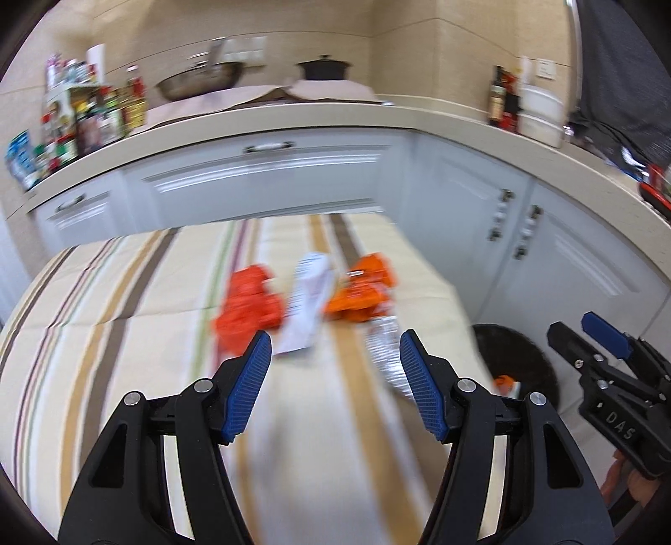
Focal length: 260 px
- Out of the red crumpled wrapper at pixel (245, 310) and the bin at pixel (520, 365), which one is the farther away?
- Comparing the bin at pixel (520, 365) and the red crumpled wrapper at pixel (245, 310), the more distant object is the bin.
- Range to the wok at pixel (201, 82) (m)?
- The distance between the camera and the wok at pixel (201, 82) comes out to 0.523 m.
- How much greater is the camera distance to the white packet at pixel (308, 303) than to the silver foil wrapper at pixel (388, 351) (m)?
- How much farther the white packet at pixel (308, 303) is than the silver foil wrapper at pixel (388, 351) from the camera: 0.034 m.
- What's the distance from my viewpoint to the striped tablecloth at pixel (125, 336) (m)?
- The striped tablecloth at pixel (125, 336) sits 0.206 m from the camera.
